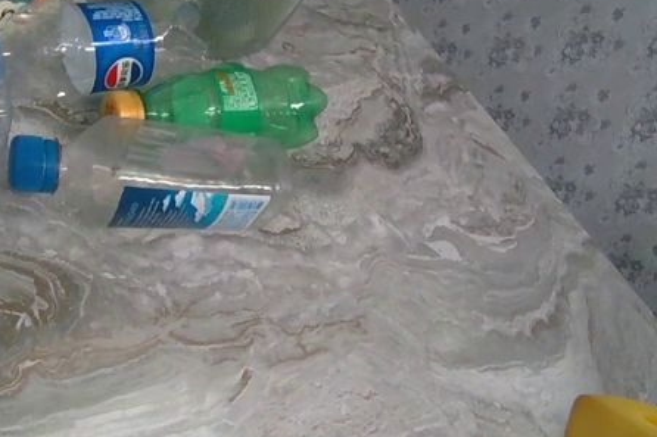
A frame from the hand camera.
Input: Which side edge of the frame is the blue cap at (x=33, y=155) closest to: right or left?
Output: left
Input: Would cropping away the left half of the photo leave the blue cap at (x=33, y=155) in it?
Output: no
Input: Which way, left or right, should you tell someone standing behind the camera and facing the same way to turn so the yellow cap at (x=125, y=103) is straight ahead?
Output: left
Input: With only leftward moves allowed in the camera's view, which of the yellow cap at (x=125, y=103) or the green bottle at (x=276, y=103) should be moved to close the gap between them?
Output: the green bottle
